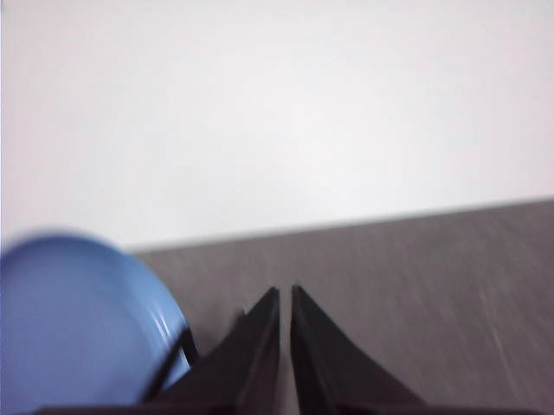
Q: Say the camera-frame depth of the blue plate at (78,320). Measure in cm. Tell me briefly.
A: Around 33 cm.
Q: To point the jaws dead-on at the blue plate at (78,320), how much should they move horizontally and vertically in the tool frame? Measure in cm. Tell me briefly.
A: Correction is 18 cm left and 14 cm down.
